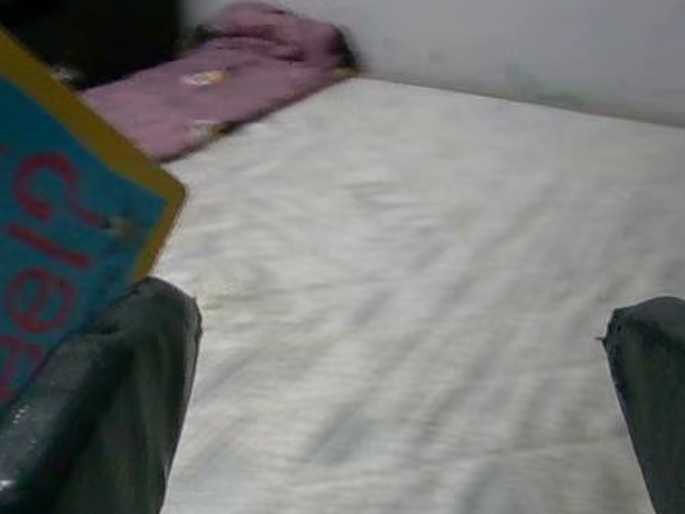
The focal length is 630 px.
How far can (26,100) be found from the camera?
21.1 centimetres

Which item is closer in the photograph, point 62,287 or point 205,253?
point 62,287

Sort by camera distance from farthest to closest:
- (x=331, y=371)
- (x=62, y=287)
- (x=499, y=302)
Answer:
1. (x=499, y=302)
2. (x=331, y=371)
3. (x=62, y=287)

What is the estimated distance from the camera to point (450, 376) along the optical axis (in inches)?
25.29

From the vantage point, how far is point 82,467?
6.2 cm

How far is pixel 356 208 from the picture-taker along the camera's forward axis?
0.97 m

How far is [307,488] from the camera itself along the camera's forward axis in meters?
0.53

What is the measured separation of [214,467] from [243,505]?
5.3 cm

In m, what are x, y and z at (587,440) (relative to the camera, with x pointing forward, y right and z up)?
(0.561, 0.225, -0.169)

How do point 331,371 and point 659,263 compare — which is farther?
point 659,263

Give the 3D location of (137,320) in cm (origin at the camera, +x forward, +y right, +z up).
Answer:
(8.1, -2.6, -0.8)

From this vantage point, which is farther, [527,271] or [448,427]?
[527,271]

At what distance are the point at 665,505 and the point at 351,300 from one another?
2.238 feet

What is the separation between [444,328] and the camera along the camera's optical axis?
2.332 ft

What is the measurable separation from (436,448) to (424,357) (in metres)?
0.13

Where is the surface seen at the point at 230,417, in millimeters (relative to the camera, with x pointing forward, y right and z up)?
(605, -110, -157)

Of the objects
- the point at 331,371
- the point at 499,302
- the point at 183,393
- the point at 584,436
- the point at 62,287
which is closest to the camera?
the point at 183,393

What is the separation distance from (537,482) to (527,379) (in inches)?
5.10

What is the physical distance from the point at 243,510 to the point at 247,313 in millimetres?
282

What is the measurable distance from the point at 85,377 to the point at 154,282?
0.03 m

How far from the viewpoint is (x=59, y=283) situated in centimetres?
23.4

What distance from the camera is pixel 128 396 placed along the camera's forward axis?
72mm

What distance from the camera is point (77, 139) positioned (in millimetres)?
231
